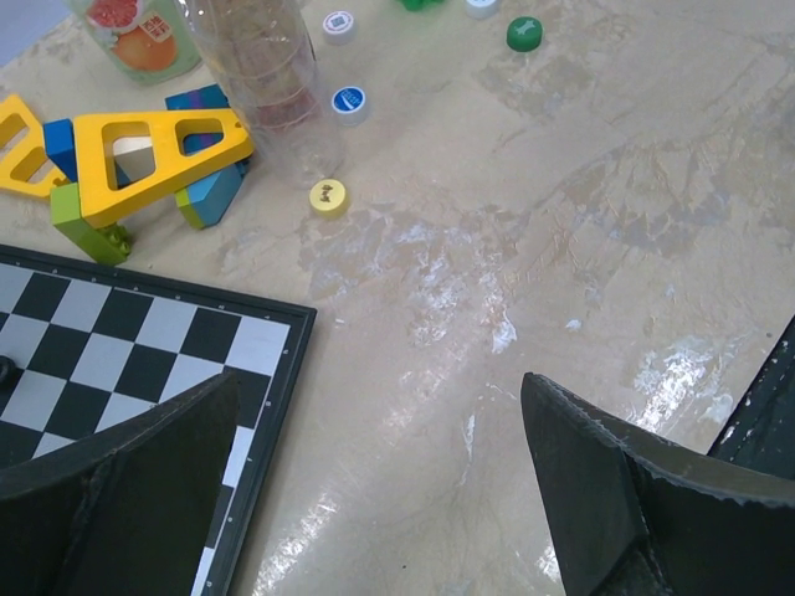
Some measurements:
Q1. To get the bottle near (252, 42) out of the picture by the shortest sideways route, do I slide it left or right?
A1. left

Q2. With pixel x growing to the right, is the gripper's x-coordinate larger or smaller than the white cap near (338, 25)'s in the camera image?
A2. larger

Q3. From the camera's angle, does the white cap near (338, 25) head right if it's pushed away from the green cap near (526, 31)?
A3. no

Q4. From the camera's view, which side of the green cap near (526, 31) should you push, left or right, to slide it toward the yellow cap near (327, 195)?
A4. right

